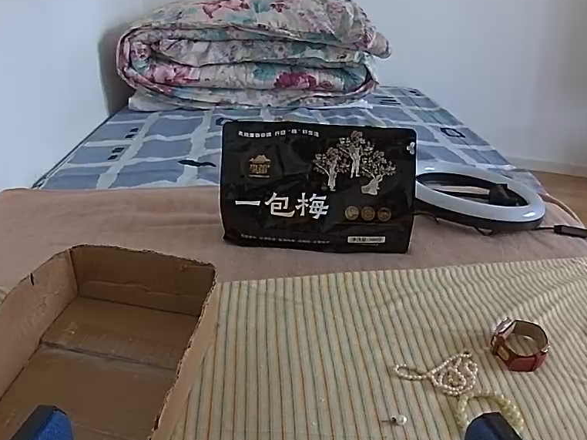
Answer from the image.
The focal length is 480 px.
(1) Give me the longest visible dimension of the black bag. I need it in millimetres. Roughly is fine.
Solution: Estimated 235 mm.
(2) Before the grasp: does the black bag fit within a 66 mm grip aperture? Reply YES or NO.
Solution: NO
(3) The black bag or the cardboard box, farther from camera?
Solution: The black bag is farther.
(4) Can you estimate how far the black bag at pixel (x=318, y=189) is from the cardboard box at pixel (x=78, y=378), in millimetres? Roughly is fine.
Solution: Somewhere around 346 mm.
